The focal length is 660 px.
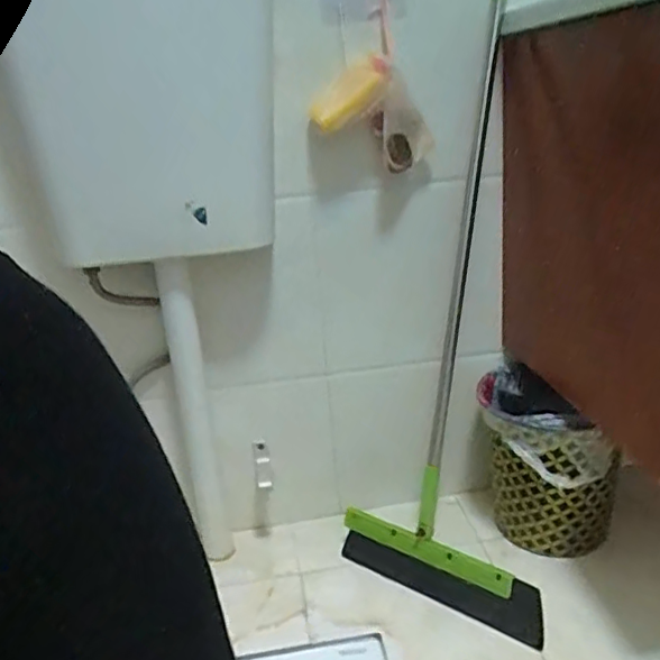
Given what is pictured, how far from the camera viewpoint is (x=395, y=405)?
3.563 ft

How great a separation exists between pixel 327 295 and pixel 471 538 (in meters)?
0.48

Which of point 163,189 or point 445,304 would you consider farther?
point 445,304

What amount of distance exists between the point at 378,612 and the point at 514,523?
10.20 inches

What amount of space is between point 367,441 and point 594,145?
583mm

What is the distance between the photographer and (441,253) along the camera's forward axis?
3.299 ft

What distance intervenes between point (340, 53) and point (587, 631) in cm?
84.4

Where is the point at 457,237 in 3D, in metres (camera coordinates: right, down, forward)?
(0.188, -0.137, 0.975)

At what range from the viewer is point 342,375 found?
1.10m

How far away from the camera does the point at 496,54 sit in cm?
90.4

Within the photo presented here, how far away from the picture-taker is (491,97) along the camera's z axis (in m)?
0.91

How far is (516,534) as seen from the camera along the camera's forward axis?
3.462ft

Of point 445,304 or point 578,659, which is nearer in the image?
point 578,659

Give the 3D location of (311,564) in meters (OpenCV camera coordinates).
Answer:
(-0.030, 0.383, 1.082)

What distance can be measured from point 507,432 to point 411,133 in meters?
0.45

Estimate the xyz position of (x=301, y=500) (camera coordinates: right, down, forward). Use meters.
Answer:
(-0.049, 0.294, 1.140)

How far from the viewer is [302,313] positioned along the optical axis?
3.552 ft

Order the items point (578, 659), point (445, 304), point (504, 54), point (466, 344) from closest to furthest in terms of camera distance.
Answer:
point (578, 659) < point (504, 54) < point (445, 304) < point (466, 344)

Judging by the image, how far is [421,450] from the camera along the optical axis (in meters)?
1.09

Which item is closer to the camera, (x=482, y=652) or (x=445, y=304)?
(x=482, y=652)

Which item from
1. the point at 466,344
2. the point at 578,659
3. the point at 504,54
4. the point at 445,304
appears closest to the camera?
the point at 578,659

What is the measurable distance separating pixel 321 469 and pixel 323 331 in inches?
9.59

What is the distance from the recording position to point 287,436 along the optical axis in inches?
45.14
